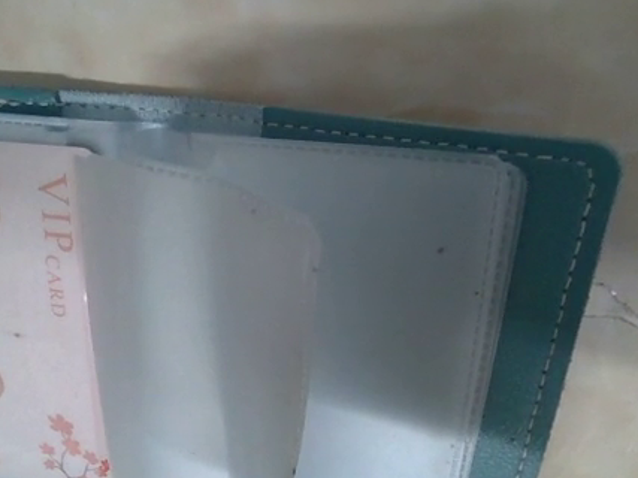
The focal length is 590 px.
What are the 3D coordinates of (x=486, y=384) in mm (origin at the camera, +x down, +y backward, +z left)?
(29, -117, -33)

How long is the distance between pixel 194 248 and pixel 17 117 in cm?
4.5

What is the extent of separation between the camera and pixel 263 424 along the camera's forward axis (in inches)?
4.56

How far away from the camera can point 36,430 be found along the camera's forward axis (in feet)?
0.455

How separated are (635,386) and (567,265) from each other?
3.1 centimetres

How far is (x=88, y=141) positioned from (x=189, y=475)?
0.076 metres

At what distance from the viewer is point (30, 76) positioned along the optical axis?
0.117m

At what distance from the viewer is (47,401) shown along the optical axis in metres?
0.135

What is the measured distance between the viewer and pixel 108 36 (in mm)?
113

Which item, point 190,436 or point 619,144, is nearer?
point 619,144

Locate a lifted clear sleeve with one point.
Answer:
(199, 348)

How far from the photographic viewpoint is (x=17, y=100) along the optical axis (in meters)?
0.118

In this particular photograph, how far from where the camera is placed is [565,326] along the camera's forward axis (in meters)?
0.113

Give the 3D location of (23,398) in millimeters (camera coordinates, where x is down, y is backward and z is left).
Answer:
(39, -136, 72)

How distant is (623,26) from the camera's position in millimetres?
100

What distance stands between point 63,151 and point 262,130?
41 mm
